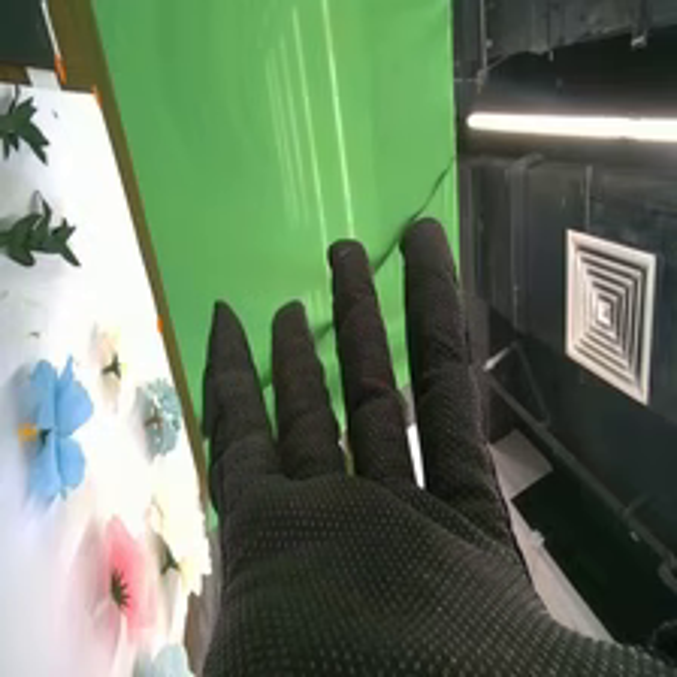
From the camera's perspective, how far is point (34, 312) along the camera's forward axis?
23.2cm

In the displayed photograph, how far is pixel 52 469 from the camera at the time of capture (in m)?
0.213

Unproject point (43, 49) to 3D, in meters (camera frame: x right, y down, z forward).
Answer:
(-0.275, -0.149, 0.313)

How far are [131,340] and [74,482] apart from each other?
15.7 centimetres

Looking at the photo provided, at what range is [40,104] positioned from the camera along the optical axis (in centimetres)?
28.7

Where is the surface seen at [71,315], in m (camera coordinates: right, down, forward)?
(-0.217, -0.009, 0.271)

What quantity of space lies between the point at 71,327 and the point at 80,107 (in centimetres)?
16.9

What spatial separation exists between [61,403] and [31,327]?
0.035 meters

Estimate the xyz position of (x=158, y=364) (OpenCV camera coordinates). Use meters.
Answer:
(-0.232, 0.020, 0.430)

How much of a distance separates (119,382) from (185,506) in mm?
140

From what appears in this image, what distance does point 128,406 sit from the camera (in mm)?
336

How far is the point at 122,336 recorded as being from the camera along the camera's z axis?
34.8 centimetres

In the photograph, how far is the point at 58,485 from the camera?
218mm

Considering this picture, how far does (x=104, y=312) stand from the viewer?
32.2 centimetres

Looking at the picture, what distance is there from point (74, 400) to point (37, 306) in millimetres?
45

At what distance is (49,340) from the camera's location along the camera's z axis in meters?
0.243

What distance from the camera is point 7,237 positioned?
22.0 cm
